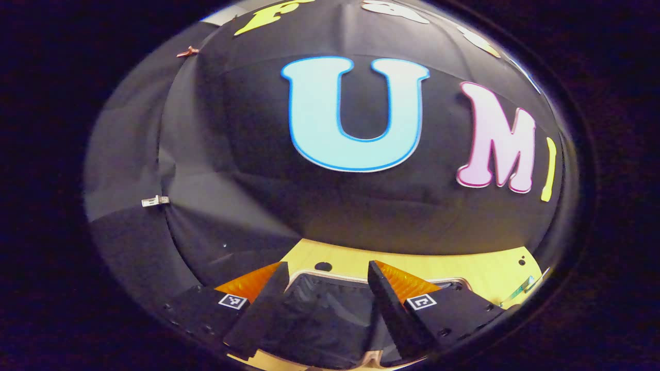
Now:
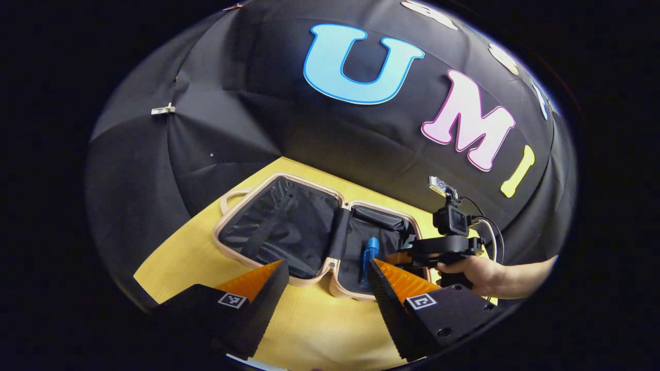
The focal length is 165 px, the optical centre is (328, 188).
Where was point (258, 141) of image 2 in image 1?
[271, 227]
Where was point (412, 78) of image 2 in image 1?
[429, 111]
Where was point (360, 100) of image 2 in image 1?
[377, 166]
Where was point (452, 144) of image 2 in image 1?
[493, 181]
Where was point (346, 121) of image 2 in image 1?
[367, 194]
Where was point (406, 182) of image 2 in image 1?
[450, 237]
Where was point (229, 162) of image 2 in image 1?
[246, 250]
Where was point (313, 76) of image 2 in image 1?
[308, 145]
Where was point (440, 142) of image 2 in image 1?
[481, 186]
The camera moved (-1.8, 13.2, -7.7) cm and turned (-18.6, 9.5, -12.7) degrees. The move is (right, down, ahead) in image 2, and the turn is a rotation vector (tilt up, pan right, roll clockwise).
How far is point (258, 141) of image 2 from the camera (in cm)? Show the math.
In image 1: (271, 227)
Lens distortion: too large to triangulate
Depth by eye ≈ 58.6 cm
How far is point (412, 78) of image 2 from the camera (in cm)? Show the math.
In image 1: (429, 111)
Lens distortion: too large to triangulate
Depth by eye ≈ 31.1 cm
